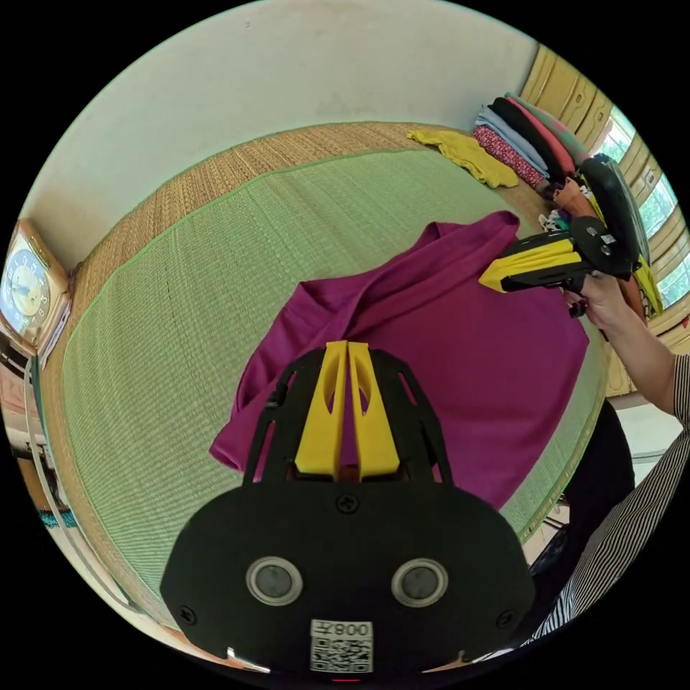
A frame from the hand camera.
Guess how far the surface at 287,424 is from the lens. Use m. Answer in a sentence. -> The camera sees the surface at 287,424 at a depth of 0.076 metres.
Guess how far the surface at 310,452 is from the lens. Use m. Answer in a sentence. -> The camera sees the surface at 310,452 at a depth of 0.067 metres.
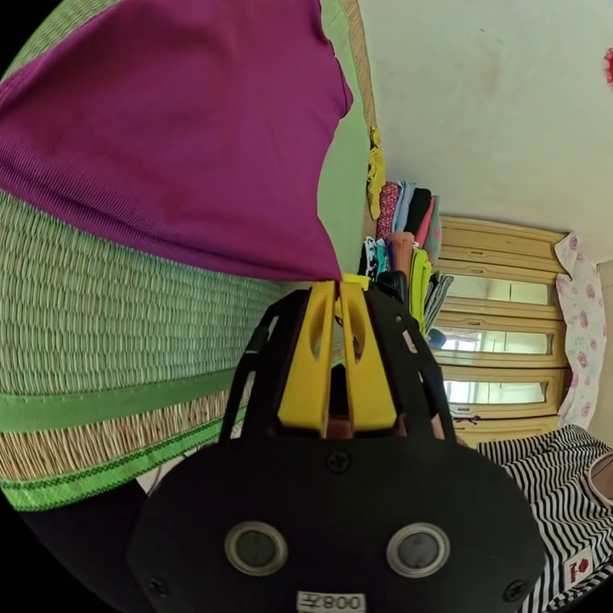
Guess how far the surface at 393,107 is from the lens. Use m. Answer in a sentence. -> The camera sees the surface at 393,107 at a depth of 0.736 metres.
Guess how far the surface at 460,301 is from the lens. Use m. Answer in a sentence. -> The camera sees the surface at 460,301 at a depth of 1.420 metres.
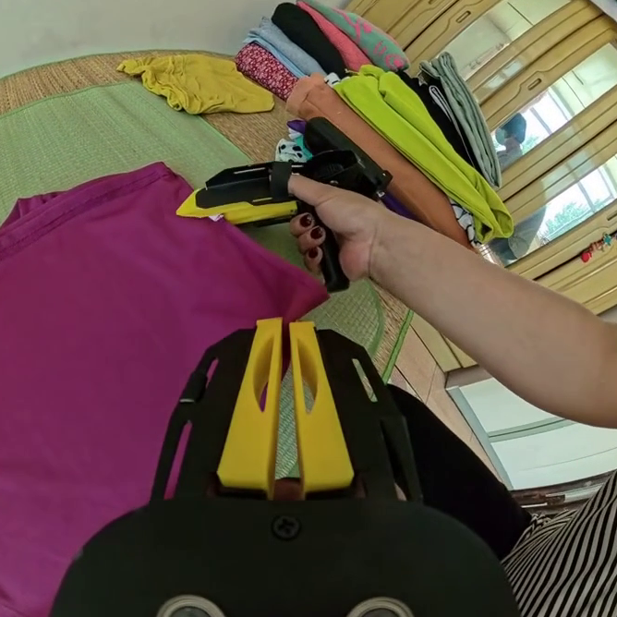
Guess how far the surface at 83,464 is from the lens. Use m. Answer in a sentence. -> The camera sees the surface at 83,464 at a depth of 0.117 metres.
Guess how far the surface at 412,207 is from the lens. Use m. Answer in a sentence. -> The camera sees the surface at 412,207 at a depth of 0.389 metres.
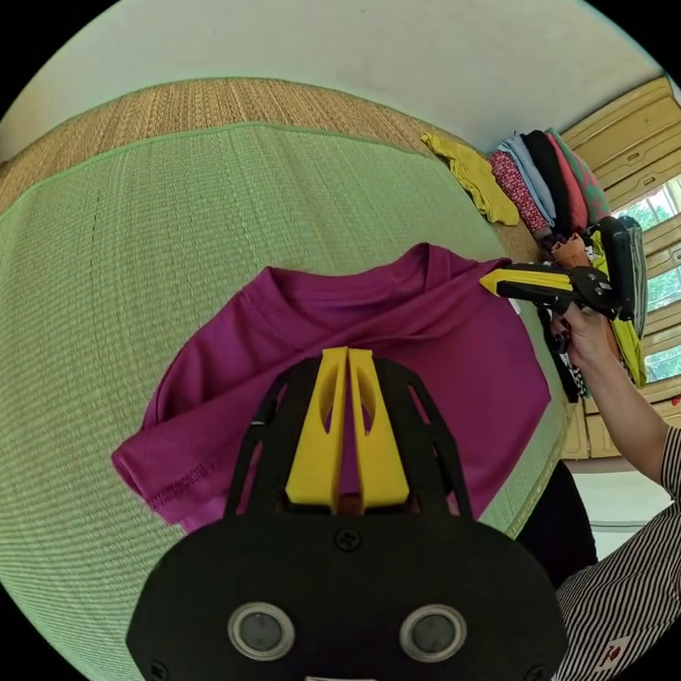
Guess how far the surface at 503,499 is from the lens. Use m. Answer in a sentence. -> The camera sees the surface at 503,499 at a depth of 0.275 metres.
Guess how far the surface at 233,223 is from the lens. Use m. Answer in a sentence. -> The camera sees the surface at 233,223 at a depth of 0.232 metres.
